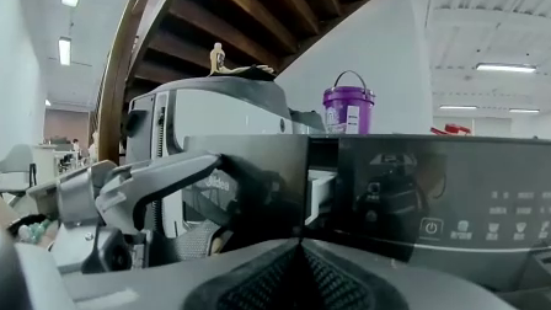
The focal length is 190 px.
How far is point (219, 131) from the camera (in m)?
0.528
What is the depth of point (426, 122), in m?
1.402
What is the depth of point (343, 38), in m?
1.609
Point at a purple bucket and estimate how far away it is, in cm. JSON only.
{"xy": [349, 105], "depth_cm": 52.5}
